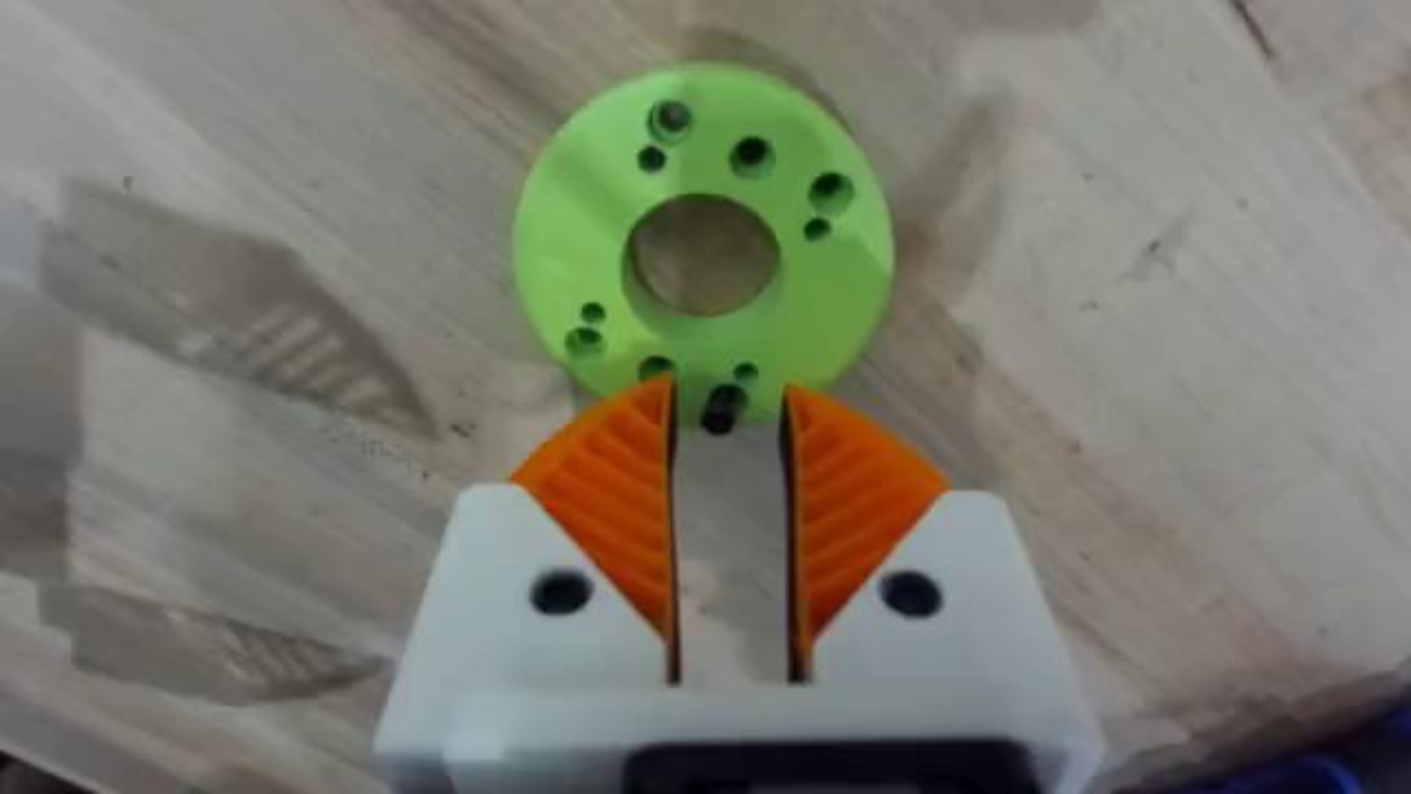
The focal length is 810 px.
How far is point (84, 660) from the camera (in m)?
0.280
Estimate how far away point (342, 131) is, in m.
0.191
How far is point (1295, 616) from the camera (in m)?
0.262
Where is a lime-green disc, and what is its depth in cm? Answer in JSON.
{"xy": [708, 131], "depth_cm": 17.1}
